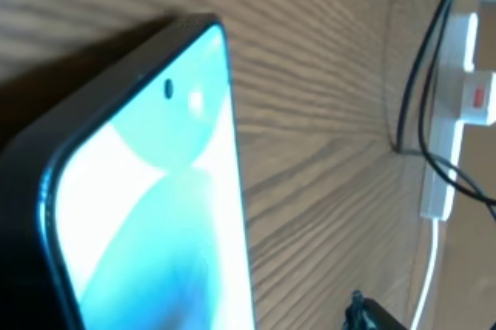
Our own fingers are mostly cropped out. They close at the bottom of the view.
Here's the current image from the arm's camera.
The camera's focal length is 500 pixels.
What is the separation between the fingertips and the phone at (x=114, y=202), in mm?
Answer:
37 mm
